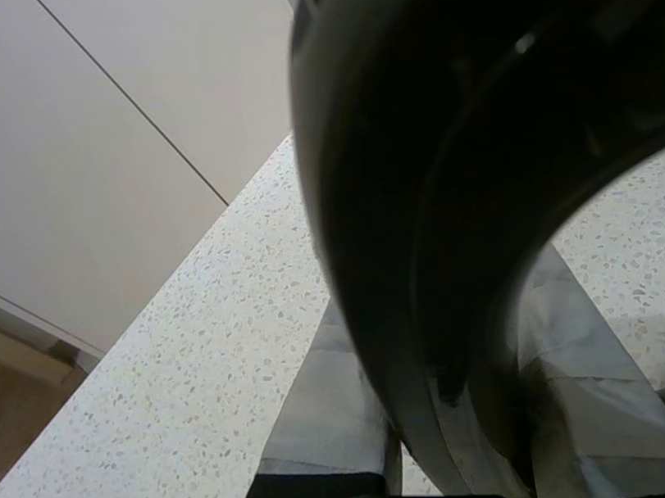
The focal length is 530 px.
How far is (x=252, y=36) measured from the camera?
1567 mm

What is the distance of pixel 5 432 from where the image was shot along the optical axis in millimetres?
1512

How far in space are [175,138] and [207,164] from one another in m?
0.122

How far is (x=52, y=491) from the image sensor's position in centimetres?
32.7

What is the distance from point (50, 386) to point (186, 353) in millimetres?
1384

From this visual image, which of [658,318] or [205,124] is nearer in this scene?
[658,318]

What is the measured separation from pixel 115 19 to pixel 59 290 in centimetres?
63.3

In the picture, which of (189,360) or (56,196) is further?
(56,196)

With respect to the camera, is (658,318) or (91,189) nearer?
(658,318)

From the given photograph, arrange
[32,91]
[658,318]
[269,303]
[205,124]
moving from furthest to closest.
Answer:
[205,124] > [32,91] > [269,303] > [658,318]

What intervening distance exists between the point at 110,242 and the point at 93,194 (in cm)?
12.5

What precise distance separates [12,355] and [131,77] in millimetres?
743

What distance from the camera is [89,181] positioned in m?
1.313

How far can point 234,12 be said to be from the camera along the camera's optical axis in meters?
1.505

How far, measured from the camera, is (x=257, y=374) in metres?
0.309

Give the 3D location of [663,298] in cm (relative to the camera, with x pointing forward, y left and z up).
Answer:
(23.3, -15.7, -2.3)

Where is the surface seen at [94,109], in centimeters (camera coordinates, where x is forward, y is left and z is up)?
(128.3, 52.6, 31.2)

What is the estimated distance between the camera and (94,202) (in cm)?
133.4

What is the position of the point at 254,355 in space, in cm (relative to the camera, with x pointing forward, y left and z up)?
(31.9, 4.4, -6.3)

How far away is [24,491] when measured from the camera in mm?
337

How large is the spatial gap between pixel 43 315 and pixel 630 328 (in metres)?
1.345

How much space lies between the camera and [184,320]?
0.360 metres

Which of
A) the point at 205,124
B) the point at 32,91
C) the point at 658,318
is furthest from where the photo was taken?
the point at 205,124
